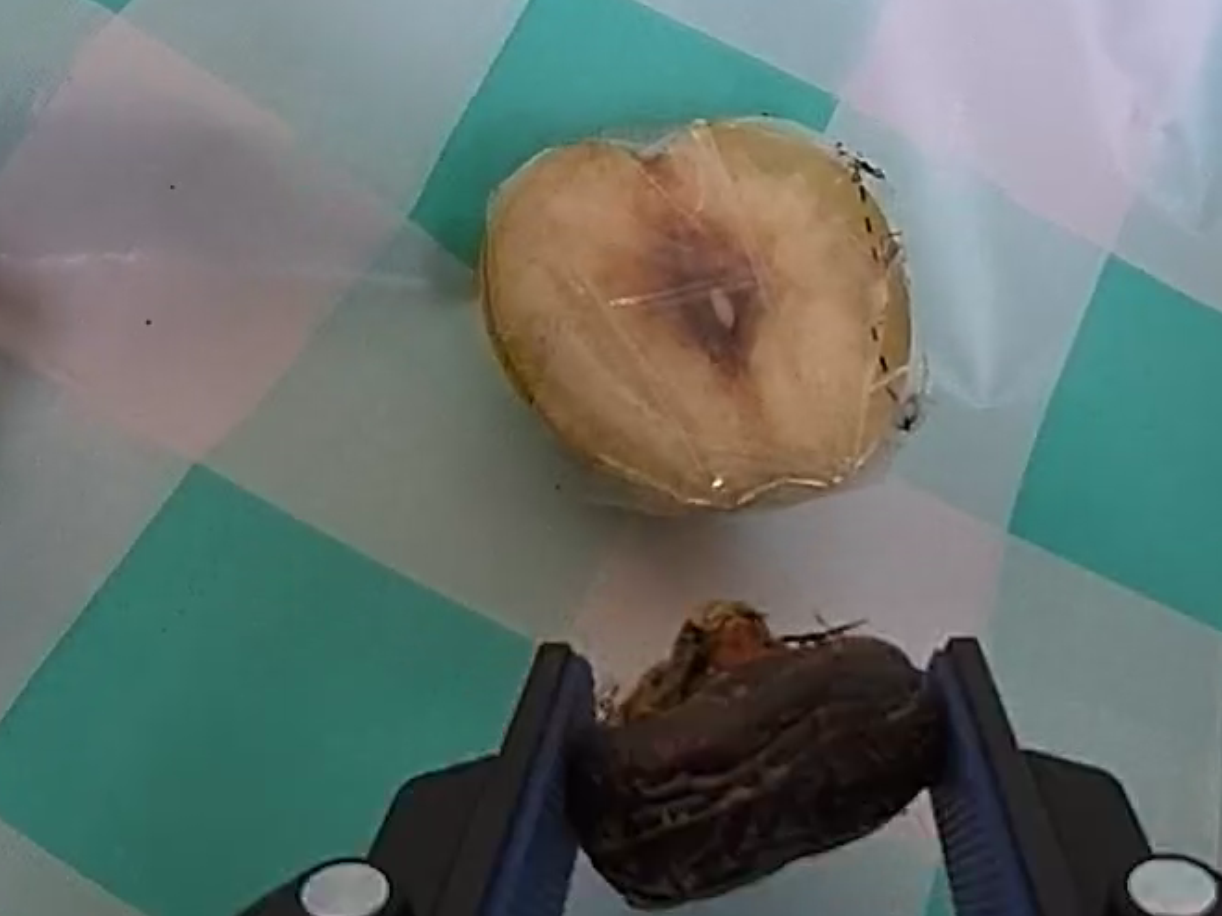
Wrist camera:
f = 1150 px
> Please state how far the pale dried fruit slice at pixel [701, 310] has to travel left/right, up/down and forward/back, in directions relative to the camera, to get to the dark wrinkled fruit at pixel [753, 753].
0 in to the right, 2 in down, 2 in back.
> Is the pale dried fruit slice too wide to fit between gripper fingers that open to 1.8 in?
Yes.
